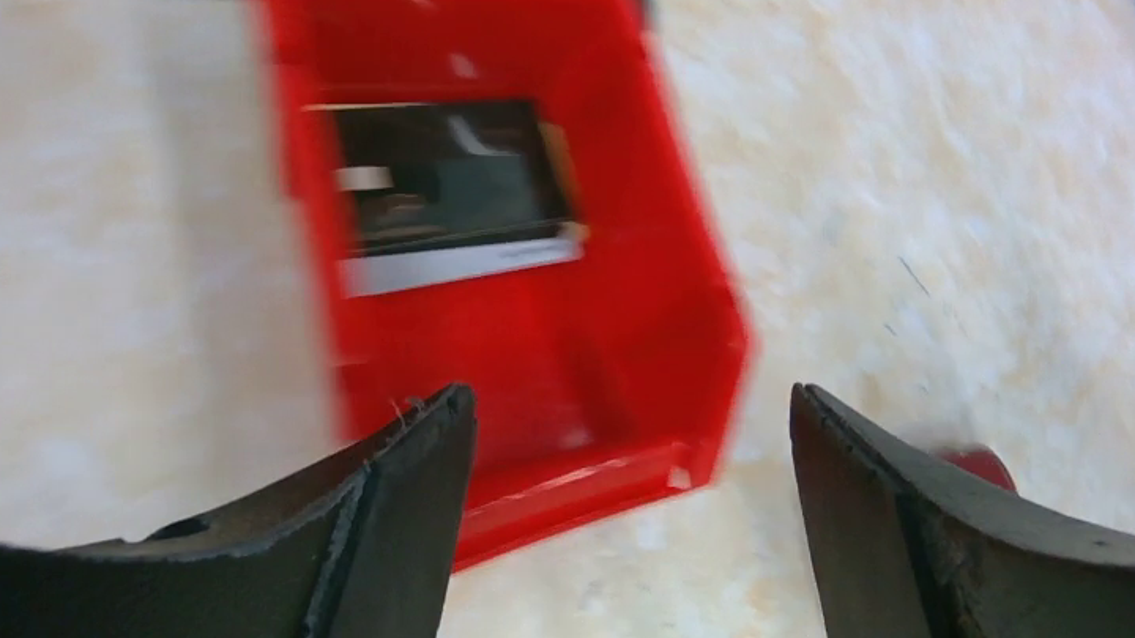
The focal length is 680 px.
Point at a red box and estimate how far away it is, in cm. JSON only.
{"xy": [593, 344], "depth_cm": 27.1}
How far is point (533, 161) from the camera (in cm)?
26.2
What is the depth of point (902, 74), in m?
0.411
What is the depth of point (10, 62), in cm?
22.0
